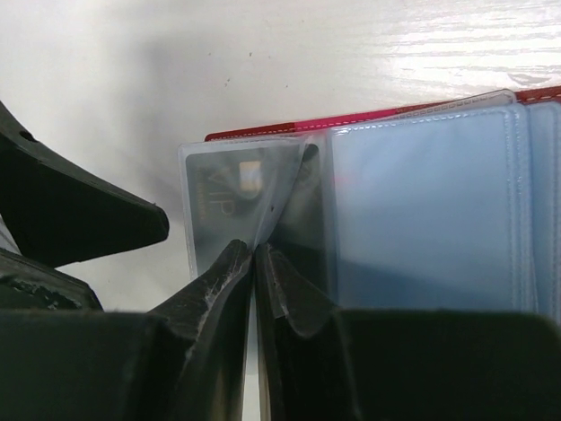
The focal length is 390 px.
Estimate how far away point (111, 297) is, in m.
0.302
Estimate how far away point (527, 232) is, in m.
0.103
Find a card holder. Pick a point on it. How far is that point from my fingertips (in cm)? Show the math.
Where the fingertips would meet: at (252, 251), depth ≈ 14.9 cm
Card holder: at (432, 173), depth ≈ 11.8 cm
Forward = object depth − fingertip depth = 11.8 − 14.9 = -3.1 cm
Right of the fingertips ≈ 5.6 cm
Down from the fingertips ≈ -2.8 cm
Total distance = √(forward² + right² + down²) = √((-3.1)² + 5.6² + (-2.8)²) = 7.0 cm
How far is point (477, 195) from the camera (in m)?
0.110
